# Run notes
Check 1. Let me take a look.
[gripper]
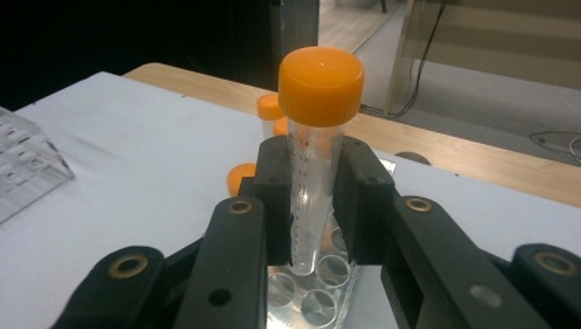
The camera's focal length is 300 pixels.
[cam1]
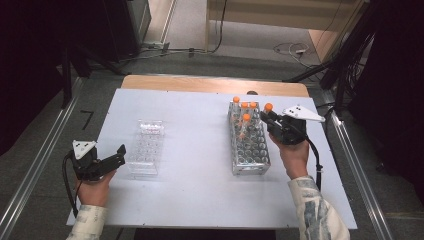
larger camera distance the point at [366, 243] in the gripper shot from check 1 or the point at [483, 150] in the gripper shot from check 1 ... the point at [483, 150] in the gripper shot from check 1
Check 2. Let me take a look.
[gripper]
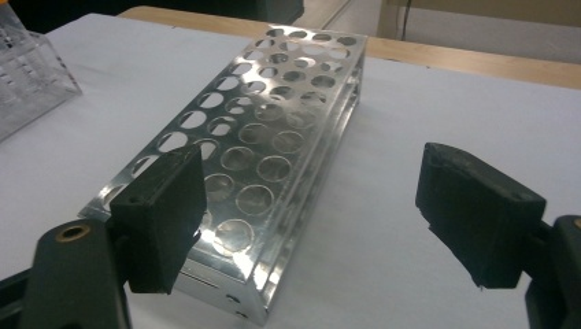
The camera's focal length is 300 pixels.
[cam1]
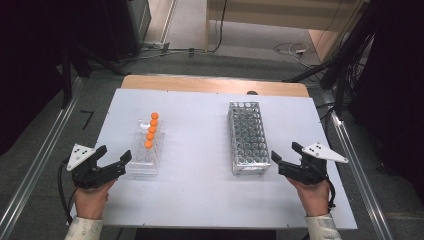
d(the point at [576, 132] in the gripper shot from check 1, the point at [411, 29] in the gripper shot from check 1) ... 1.030 meters
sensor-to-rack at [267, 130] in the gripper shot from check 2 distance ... 0.191 meters
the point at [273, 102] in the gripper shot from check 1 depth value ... 0.205 meters
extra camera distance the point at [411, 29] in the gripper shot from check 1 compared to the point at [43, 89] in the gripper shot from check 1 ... 0.292 meters
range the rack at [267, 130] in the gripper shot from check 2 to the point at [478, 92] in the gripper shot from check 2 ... 0.272 meters
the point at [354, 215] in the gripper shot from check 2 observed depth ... 0.231 meters
